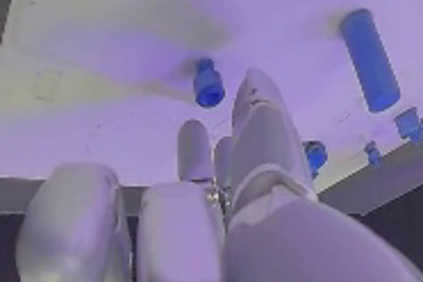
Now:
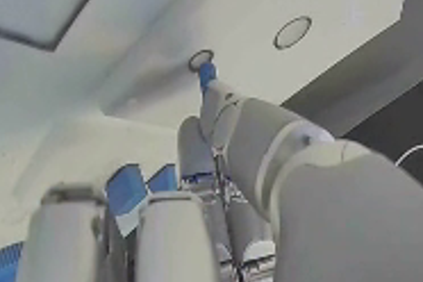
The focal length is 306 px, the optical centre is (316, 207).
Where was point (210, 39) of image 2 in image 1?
out of view
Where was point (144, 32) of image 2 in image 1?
out of view
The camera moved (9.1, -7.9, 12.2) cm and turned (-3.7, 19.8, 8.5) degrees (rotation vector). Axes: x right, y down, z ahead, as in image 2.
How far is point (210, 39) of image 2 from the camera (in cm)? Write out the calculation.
Match in image 1: out of view, so can't triangulate
Estimated depth ≈ 11.8 cm
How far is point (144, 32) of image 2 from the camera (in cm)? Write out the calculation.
Match in image 1: out of view, so can't triangulate
Estimated depth ≈ 9.1 cm
